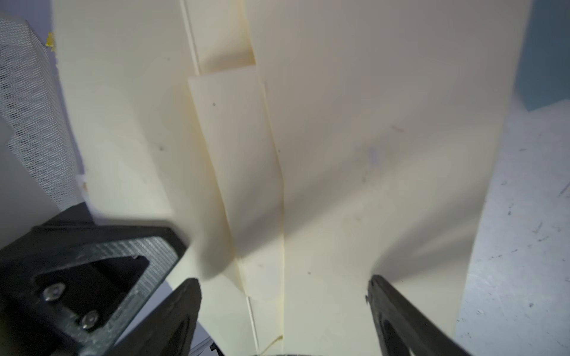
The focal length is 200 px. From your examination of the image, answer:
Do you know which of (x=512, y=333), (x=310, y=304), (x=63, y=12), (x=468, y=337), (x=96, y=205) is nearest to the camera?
(x=63, y=12)

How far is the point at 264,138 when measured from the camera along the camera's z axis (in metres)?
0.081

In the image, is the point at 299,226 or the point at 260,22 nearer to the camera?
the point at 260,22

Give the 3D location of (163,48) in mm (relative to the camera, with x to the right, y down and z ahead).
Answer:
(-40, -40, 68)

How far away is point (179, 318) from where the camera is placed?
0.260ft

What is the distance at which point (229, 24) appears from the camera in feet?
0.226

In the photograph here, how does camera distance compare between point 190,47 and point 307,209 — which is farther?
point 307,209

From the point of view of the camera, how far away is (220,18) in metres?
0.069

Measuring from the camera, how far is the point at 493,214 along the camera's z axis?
0.156m

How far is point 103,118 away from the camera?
2.81 inches

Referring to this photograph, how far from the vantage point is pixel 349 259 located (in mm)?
98

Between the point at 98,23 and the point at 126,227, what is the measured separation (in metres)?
0.074

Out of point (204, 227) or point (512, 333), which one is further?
point (512, 333)

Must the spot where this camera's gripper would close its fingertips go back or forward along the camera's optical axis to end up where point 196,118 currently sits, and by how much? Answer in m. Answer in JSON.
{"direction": "back", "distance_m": 0.019}

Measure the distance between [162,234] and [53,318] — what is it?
0.068 m

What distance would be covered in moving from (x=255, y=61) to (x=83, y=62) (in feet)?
0.197

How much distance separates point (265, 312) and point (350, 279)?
5.3 cm

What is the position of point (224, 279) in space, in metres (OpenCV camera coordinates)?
(-0.030, 0.053, 0.106)

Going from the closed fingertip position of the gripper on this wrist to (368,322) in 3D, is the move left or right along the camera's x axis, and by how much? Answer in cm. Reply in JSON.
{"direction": "right", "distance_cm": 4.8}

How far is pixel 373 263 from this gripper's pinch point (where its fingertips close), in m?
0.046

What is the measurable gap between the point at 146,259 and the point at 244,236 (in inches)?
1.82

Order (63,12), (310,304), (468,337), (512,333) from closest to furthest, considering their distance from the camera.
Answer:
(63,12), (310,304), (512,333), (468,337)

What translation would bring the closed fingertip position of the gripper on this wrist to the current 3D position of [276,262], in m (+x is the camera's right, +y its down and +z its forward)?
(-0.003, -0.009, 0.007)

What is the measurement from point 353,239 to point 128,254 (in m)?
0.103

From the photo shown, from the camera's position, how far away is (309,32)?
2.74 inches

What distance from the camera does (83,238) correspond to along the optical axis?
0.292ft

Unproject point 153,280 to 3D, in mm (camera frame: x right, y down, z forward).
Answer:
(-61, 48, 95)
